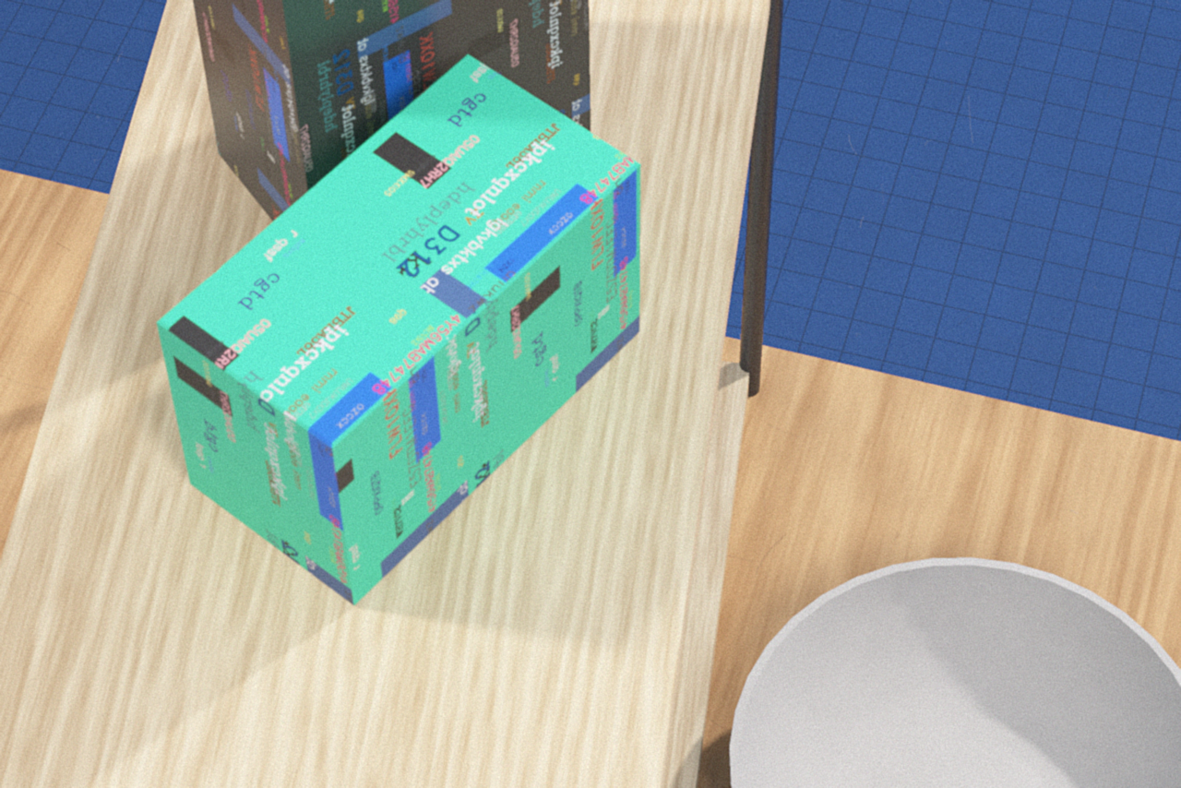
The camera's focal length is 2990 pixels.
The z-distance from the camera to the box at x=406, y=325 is 772 millimetres.
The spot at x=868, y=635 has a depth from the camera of 1038 millimetres.
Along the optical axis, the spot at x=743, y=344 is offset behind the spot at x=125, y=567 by 290 millimetres.
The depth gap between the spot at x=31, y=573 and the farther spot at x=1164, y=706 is 192 millimetres.
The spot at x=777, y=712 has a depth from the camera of 1018 millimetres.
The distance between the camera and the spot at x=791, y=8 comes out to 2358 millimetres.
